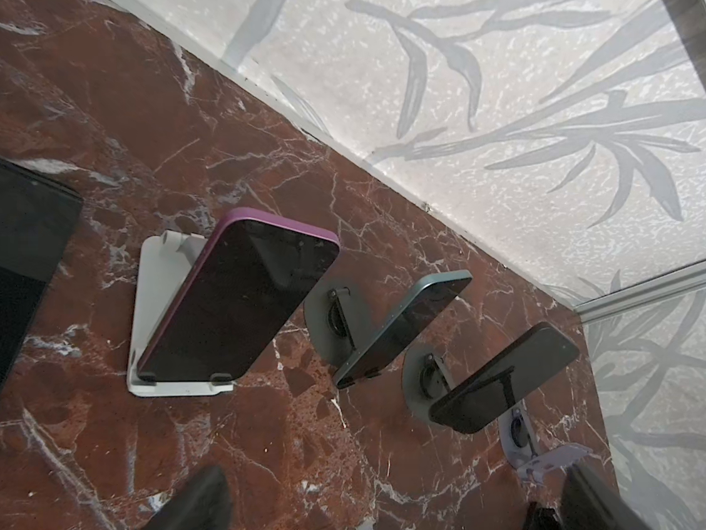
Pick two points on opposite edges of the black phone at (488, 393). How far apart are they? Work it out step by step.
Real span ≈ 14.7 cm
Edges: (446, 426), (564, 335)
Span in pixels = √((564 − 446)² + (426 − 335)²) = 149 px
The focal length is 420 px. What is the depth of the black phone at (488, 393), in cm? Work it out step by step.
Depth = focal length × real span / span in pixels = 420 × 14.7 / 149 = 41.4 cm
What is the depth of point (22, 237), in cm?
26.2
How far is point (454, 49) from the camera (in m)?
0.460
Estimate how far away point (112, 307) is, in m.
0.289
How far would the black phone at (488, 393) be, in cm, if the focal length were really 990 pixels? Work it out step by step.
Depth = focal length × real span / span in pixels = 990 × 14.7 / 149 = 97.7 cm
